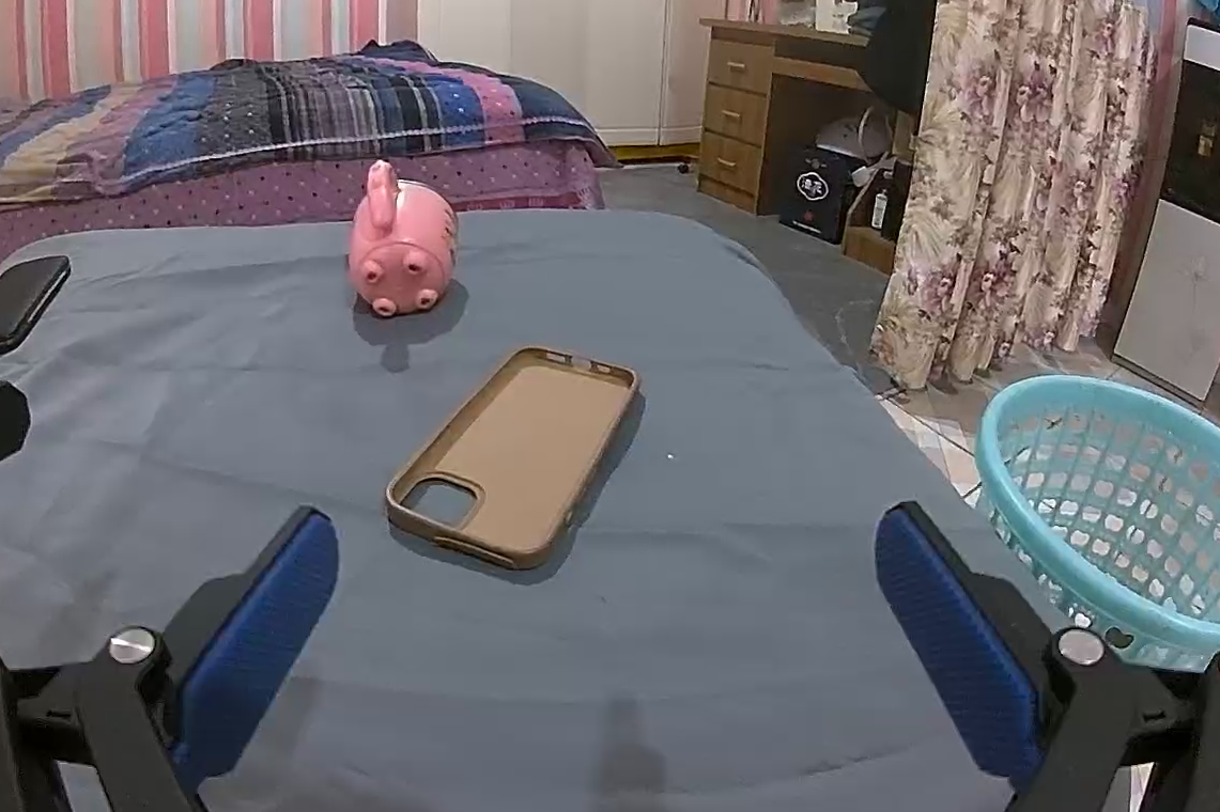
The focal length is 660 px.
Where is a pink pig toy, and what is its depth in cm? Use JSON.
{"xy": [399, 253], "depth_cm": 41.4}
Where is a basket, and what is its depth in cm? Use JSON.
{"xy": [1136, 524], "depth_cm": 36.3}
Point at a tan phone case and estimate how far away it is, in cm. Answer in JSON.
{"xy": [521, 453], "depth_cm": 30.8}
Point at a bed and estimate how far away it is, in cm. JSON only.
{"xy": [228, 128], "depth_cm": 113.4}
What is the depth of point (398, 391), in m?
0.35
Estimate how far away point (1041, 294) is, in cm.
136.8
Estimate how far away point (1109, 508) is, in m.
0.38
